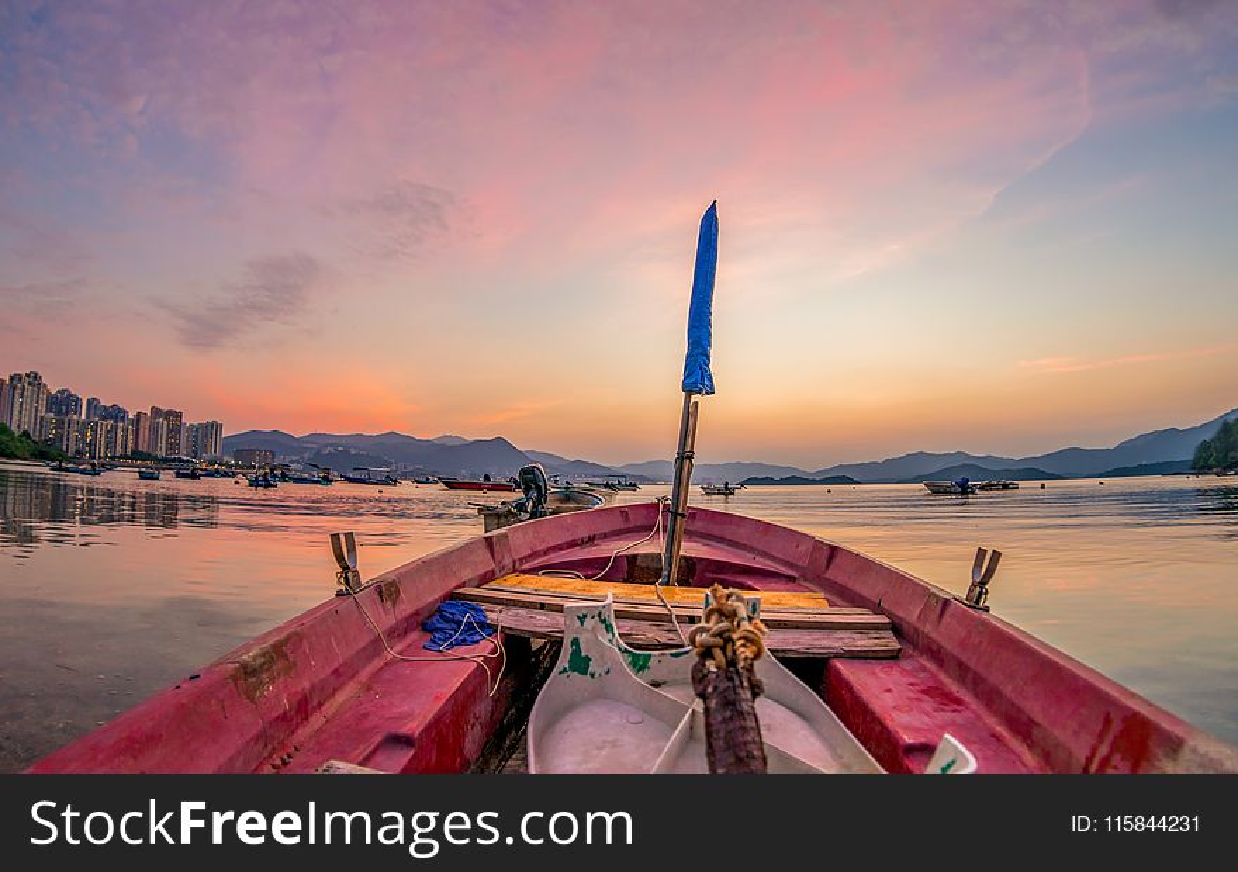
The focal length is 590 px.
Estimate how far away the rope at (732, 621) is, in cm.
211.5
